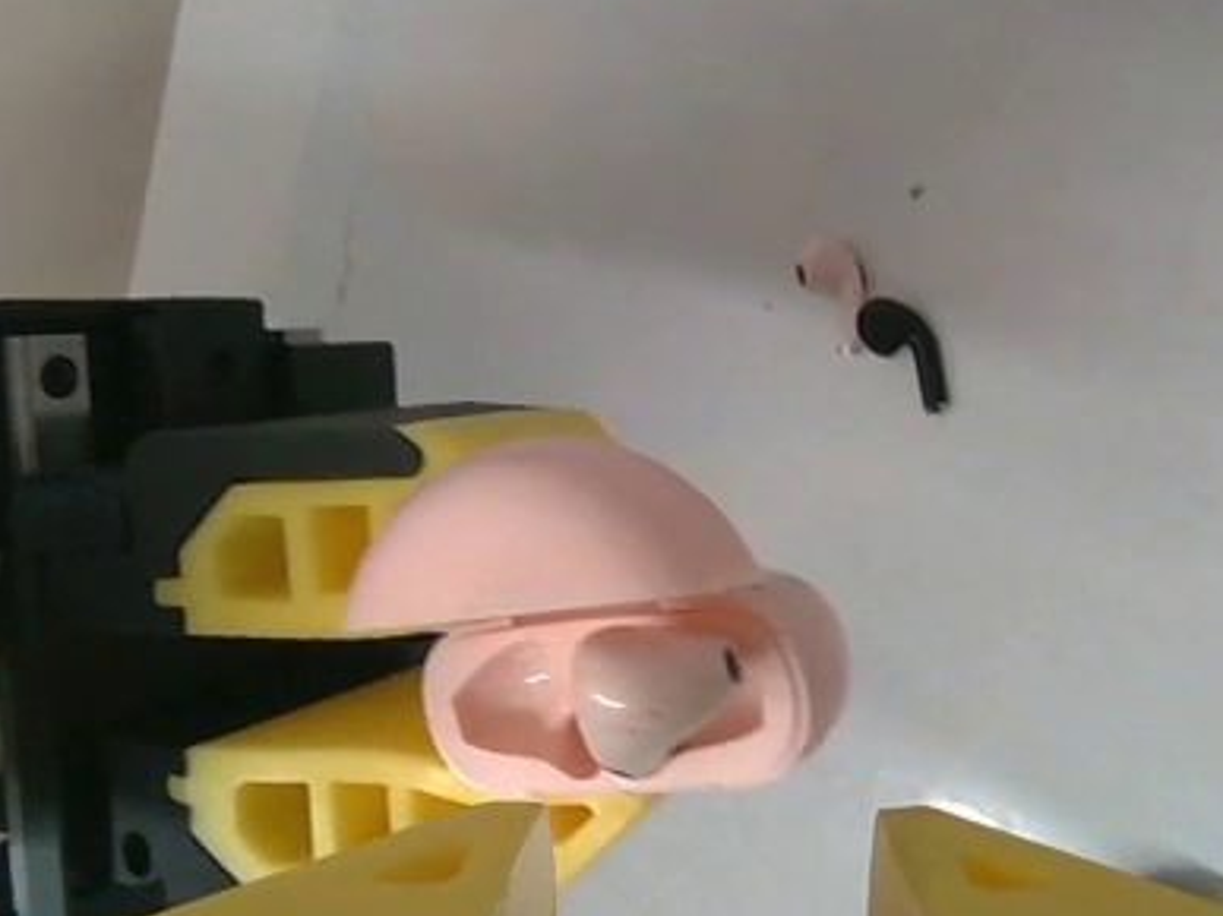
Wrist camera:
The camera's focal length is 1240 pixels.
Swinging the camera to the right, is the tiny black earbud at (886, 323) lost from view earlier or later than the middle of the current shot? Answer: later
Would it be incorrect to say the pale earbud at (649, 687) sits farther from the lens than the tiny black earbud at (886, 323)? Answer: yes
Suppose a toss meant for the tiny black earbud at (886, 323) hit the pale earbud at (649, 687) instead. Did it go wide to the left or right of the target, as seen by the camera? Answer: left
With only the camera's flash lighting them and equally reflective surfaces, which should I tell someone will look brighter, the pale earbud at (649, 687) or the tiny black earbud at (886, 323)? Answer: the pale earbud
